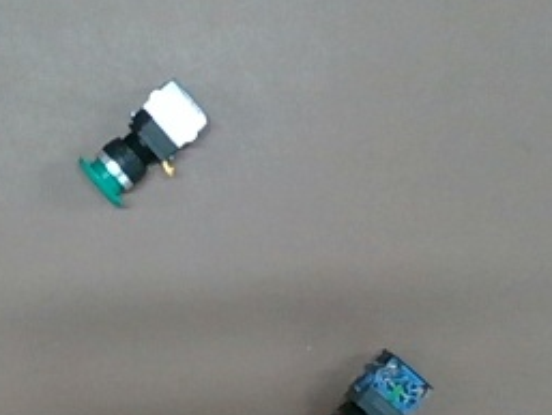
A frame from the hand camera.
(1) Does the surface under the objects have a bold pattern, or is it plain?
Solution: It looks plain
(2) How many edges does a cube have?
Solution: 12 edges
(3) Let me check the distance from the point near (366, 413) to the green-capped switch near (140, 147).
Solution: 22.1 cm.
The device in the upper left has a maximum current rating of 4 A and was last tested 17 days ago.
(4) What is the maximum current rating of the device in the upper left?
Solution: Its maximum current rating is 4 A.
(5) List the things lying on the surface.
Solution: Green-capped push-button switch, blue-and-black component
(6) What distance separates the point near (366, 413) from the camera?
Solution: 53.3 cm.
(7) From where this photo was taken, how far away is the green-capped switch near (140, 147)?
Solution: 50.1 cm.
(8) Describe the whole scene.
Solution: A push-button switch with a wide green cap, a black body and a whitish block lies on a plain grey-brown surface, toward the upper left. A blue and dark component is partly cut off by the bottom edge. The rest of the surface is mostly empty.
